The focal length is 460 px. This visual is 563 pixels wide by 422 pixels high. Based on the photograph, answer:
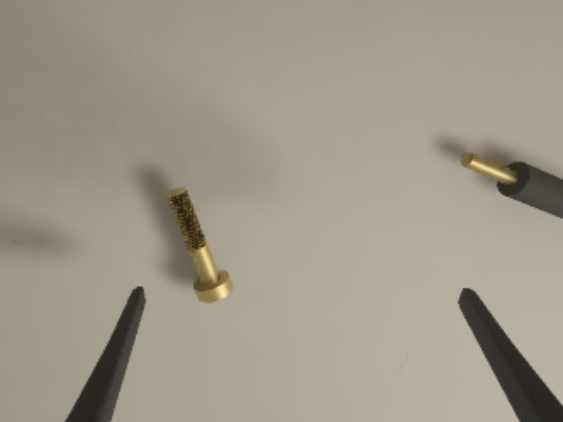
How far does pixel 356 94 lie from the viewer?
0.382ft

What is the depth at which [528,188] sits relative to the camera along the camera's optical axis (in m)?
0.13

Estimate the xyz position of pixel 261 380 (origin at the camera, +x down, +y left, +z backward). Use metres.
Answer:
(0.050, 0.006, -0.131)

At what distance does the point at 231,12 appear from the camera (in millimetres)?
102

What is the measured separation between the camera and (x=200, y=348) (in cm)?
12.1

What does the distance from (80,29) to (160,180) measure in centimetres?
3.4

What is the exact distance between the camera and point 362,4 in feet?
0.36

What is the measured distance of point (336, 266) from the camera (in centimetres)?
12.8

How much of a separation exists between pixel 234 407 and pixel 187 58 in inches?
3.76

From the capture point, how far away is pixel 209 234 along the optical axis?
0.11 metres

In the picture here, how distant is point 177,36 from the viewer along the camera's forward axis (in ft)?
0.33

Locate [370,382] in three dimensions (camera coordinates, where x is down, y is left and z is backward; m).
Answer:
(0.055, -0.028, -0.144)
